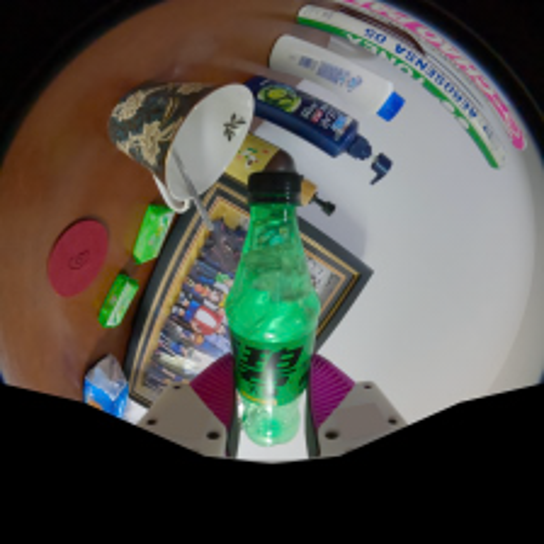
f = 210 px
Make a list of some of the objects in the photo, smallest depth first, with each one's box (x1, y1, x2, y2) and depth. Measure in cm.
1. floral ceramic mug: [109, 83, 255, 214], 14.2 cm
2. dark blue pump bottle: [245, 75, 372, 160], 22.1 cm
3. green candy packet: [100, 274, 138, 328], 23.7 cm
4. green candy packet: [134, 204, 175, 265], 24.1 cm
5. framed photo: [124, 175, 372, 406], 38.0 cm

